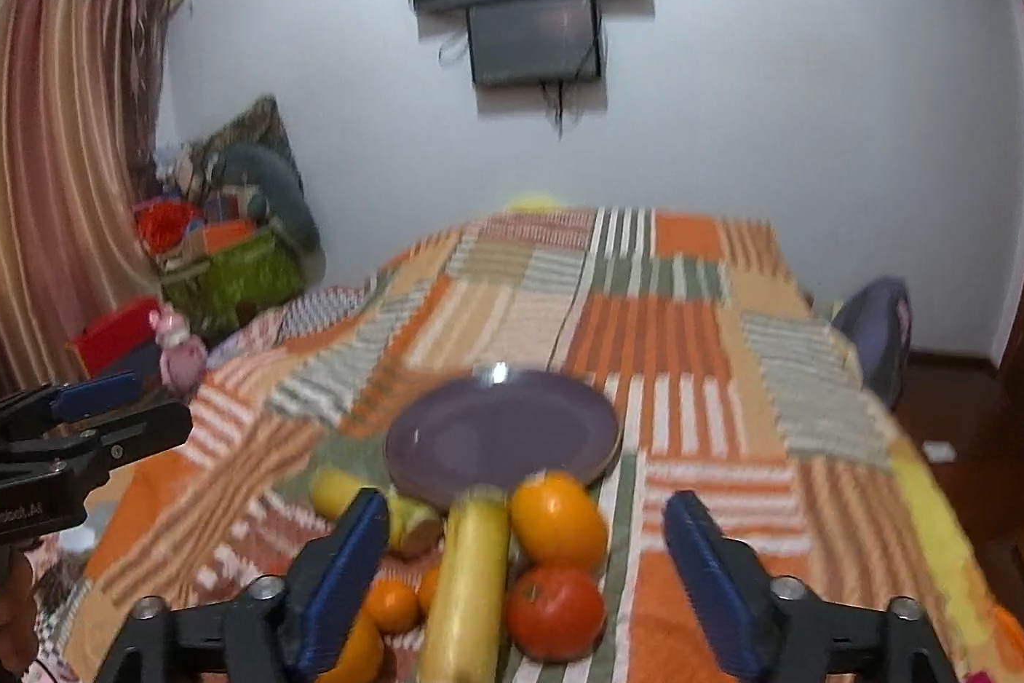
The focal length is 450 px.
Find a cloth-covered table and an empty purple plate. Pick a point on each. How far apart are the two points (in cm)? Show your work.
Cloth-covered table: at (691, 354), depth ≈ 45.8 cm
Empty purple plate: at (501, 433), depth ≈ 37.6 cm
Offset in the image plane ≈ 21.0 cm
Depth offset = 45.8 - 37.6 = 8.2 cm
Straight-line distance = √(offset in the image plane² + depth offset²) = √(21.0² + 8.2²) = 22.5 cm
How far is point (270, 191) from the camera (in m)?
1.363
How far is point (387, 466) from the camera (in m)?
0.334
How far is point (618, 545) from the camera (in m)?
0.263
